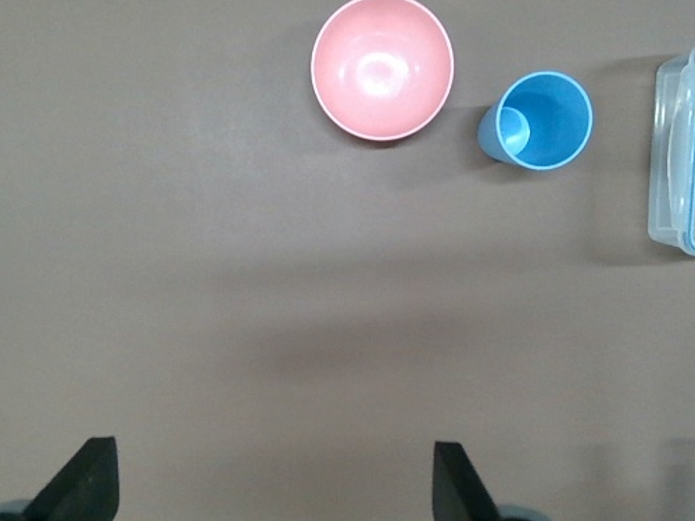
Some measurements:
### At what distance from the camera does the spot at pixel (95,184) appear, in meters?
0.560 meters

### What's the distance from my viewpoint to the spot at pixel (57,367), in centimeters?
58.4 centimeters

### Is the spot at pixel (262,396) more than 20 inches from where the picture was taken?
yep

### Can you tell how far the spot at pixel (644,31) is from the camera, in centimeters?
56.6 centimeters

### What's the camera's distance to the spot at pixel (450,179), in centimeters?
57.7 centimeters

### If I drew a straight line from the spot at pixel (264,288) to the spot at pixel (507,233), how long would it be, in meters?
0.269 meters

